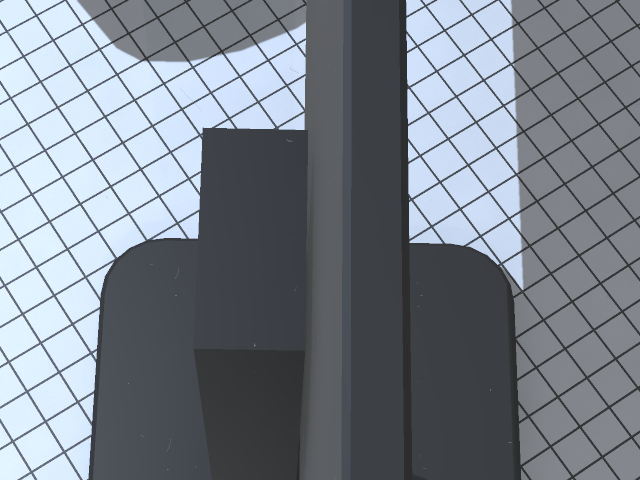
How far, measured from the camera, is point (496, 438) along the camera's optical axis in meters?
0.625

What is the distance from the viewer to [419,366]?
25.02 inches

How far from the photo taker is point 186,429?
62.3 centimetres

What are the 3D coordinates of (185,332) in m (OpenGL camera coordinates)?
(-0.054, -0.037, -0.638)

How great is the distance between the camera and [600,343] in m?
0.652

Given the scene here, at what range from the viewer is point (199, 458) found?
0.619 metres

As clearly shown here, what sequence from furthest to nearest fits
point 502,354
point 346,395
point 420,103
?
point 420,103 > point 502,354 > point 346,395

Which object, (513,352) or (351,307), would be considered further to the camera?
(513,352)

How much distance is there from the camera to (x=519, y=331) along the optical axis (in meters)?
0.653

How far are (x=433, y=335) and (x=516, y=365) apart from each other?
36 mm

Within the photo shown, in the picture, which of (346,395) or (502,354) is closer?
(346,395)

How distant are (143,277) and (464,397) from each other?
5.50 inches

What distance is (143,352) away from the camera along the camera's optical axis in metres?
0.634

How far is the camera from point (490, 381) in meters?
0.634

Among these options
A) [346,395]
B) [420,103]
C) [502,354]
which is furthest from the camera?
[420,103]

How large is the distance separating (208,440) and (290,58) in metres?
0.305

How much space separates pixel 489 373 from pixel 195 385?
0.388 feet

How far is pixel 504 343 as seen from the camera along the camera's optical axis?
2.101 ft

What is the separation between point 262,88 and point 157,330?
12.3cm

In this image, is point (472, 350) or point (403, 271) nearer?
point (403, 271)

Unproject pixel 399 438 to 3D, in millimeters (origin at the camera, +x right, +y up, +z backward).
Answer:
(9, -22, -178)

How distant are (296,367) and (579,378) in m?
0.304

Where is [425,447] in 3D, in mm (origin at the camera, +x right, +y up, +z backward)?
(42, -82, -623)
